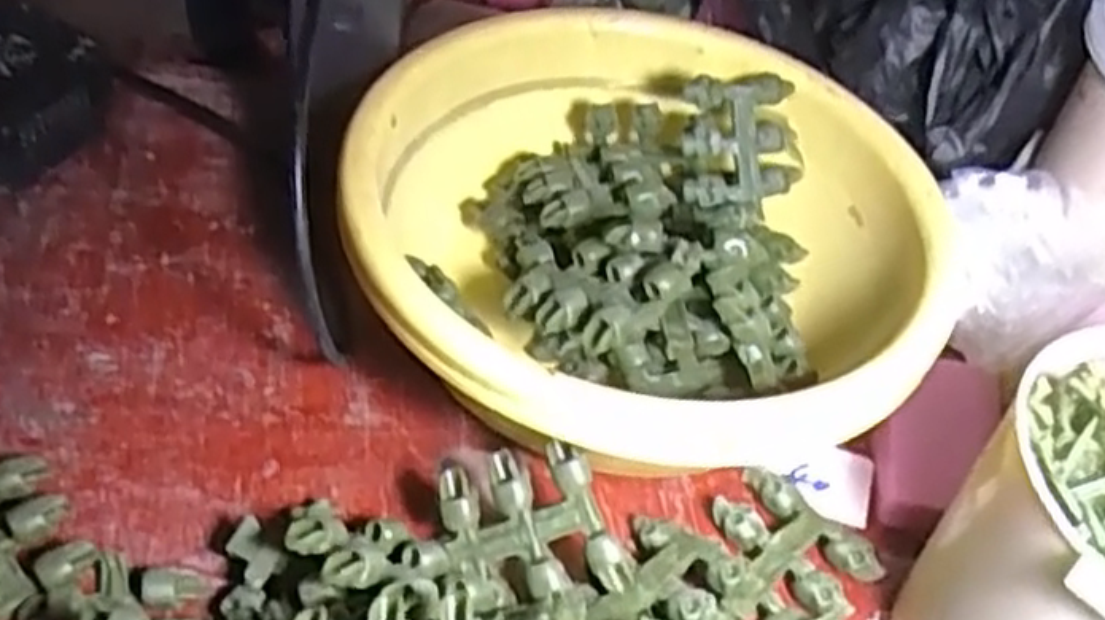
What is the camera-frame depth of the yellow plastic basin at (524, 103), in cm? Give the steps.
Edge pixels: (338, 235), (958, 235)
Physical size across the line of sight: about 24.4 cm
Apparent size = 958 - 338 = 620 px
Focal length: about 1070 px
Distance = focal length * physical size / apparent size = 1070 * 24.4 / 620 = 42.1 cm
